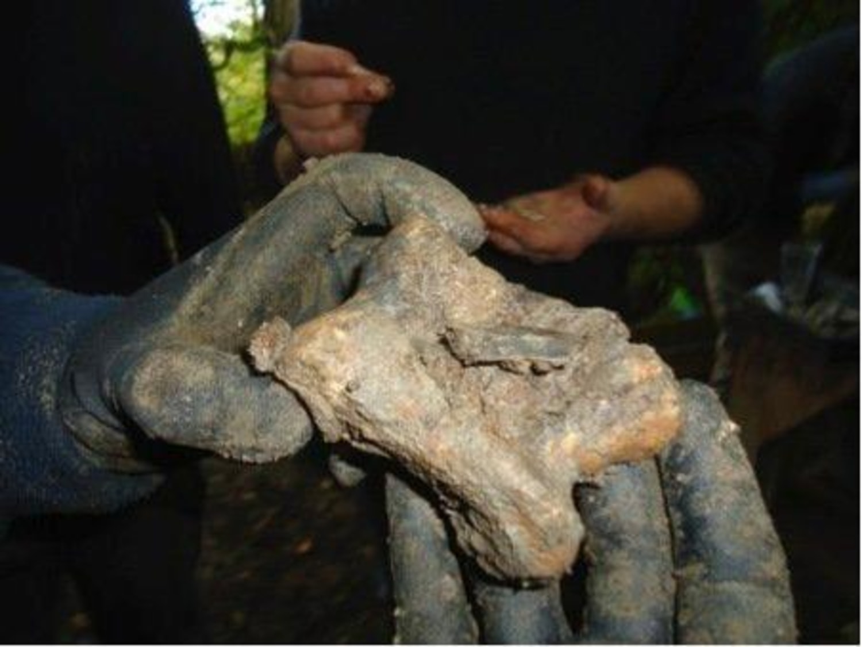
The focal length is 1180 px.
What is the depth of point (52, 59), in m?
0.413
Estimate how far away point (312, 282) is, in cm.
33.5
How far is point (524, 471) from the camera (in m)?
0.277
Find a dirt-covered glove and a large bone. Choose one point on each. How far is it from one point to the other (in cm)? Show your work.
Dirt-covered glove: at (222, 310), depth: about 31.8 cm
Large bone: at (477, 393), depth: about 29.2 cm
Difference across the image: about 7.1 cm
Depth difference = 31.8 - 29.2 = 2.6 cm
Distance = sqrt(difference across the image^2 + depth difference^2) = sqrt(7.1^2 + 2.6^2) = 7.6 cm
